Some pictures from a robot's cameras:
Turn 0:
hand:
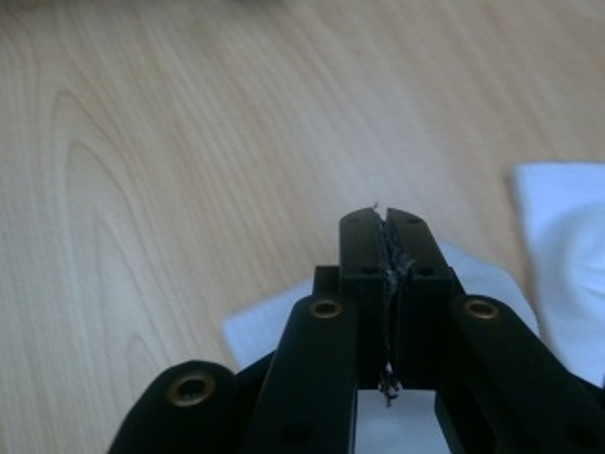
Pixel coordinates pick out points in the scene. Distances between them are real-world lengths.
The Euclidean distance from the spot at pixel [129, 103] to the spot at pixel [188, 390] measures 7 in.
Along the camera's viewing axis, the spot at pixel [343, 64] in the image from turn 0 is 8 in out.
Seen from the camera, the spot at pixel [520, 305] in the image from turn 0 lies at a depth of 6 in.
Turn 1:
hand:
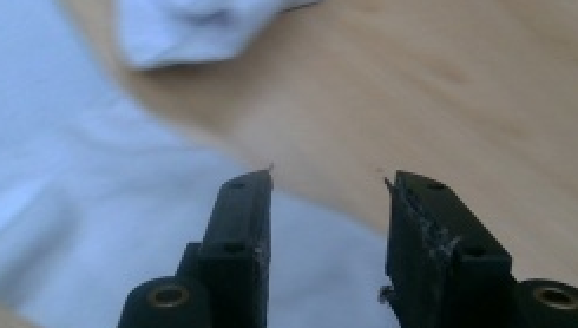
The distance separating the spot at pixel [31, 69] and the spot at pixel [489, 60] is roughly 8 in.
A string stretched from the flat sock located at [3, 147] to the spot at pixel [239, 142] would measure 3 in.
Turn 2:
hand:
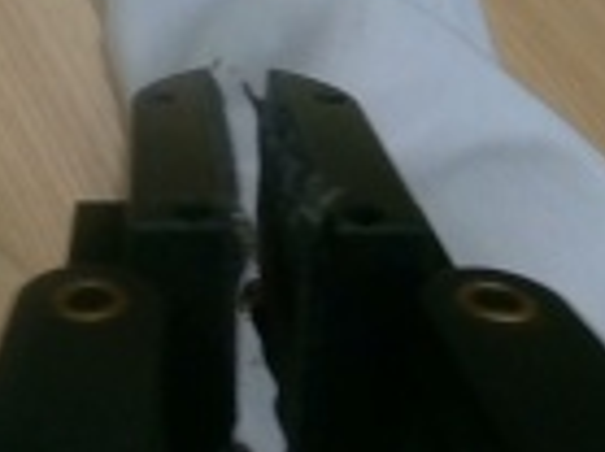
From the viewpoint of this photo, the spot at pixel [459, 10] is 7 in away.
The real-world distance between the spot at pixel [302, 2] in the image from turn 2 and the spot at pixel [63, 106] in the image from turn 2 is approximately 2 in.
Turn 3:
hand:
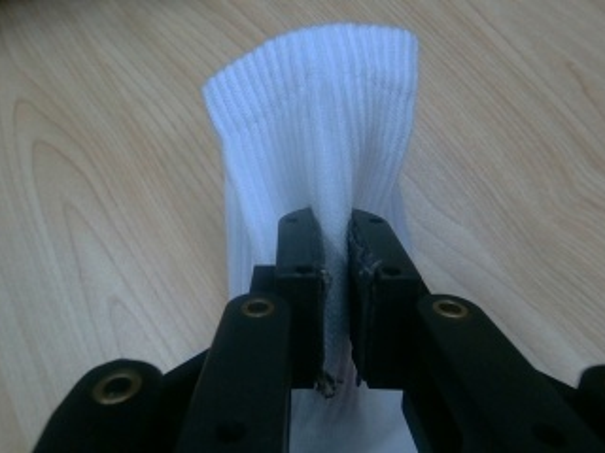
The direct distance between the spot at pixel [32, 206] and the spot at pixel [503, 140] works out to 8 in.
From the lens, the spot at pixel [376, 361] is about 3 in away.
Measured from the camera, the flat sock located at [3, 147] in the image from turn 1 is 7 in away.
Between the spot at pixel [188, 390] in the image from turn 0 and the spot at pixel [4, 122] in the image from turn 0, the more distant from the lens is the spot at pixel [4, 122] in the image from turn 0.
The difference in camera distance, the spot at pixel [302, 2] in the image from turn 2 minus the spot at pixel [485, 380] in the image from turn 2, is 4 in.
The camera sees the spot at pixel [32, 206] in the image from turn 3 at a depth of 7 in.
